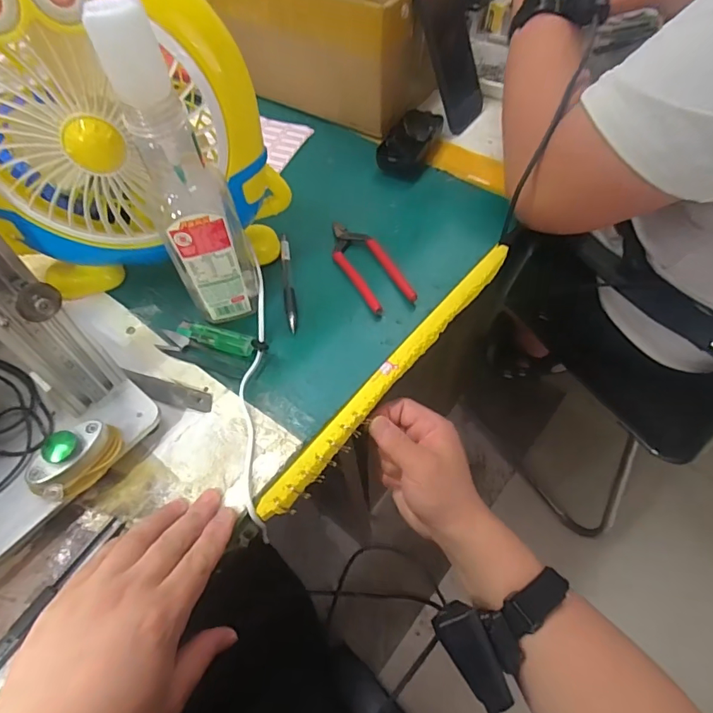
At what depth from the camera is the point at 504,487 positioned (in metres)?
1.083

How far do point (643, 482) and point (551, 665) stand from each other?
0.938 meters

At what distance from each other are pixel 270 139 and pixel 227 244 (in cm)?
30.6

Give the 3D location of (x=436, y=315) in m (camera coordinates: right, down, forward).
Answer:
(0.072, -0.037, 0.438)

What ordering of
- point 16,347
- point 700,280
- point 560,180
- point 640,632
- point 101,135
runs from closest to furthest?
point 16,347 < point 101,135 < point 560,180 < point 700,280 < point 640,632

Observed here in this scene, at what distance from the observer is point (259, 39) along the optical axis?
61.9 centimetres

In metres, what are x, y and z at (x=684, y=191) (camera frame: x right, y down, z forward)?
(0.282, -0.142, 0.417)

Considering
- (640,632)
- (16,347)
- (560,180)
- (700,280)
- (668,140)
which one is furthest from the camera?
(640,632)

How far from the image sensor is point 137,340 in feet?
1.471

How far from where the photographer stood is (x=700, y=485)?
1.071 metres

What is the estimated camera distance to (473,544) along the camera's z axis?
371 mm

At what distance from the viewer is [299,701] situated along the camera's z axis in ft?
1.390

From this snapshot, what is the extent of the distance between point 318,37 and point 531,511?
936 millimetres

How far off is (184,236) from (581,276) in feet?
1.785

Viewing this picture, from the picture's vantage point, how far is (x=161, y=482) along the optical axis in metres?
0.365

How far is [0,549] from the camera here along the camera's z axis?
32.8 centimetres

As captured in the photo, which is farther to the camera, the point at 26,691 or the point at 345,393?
the point at 345,393

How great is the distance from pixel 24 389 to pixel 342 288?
286mm

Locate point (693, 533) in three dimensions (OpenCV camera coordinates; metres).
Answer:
(0.735, 0.386, 1.051)

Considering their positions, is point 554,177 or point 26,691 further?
point 554,177

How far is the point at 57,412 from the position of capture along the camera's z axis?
385mm

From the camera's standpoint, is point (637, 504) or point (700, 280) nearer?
point (700, 280)

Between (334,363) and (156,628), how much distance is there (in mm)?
228
